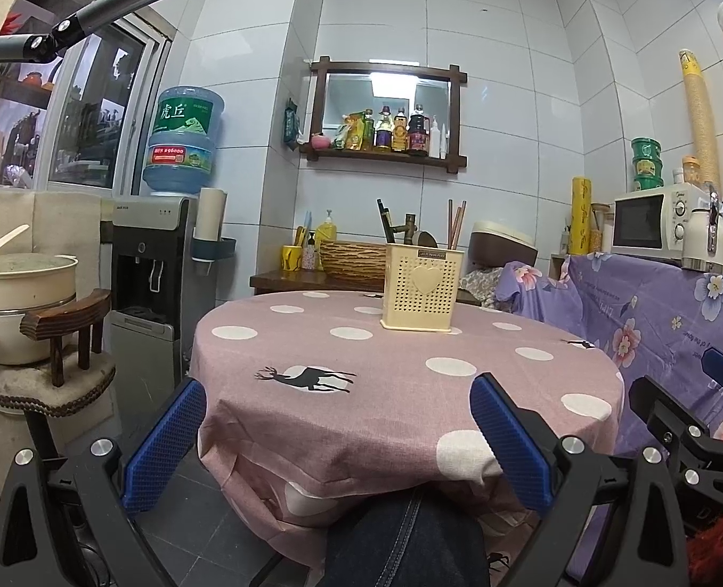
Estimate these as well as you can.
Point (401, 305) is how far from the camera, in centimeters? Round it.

59 centimeters

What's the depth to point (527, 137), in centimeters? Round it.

136 centimeters

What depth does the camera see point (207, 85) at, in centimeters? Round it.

106 centimeters

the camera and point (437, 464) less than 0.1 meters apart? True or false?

False

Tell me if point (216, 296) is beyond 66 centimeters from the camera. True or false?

True

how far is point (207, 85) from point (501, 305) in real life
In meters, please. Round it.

1.43 meters

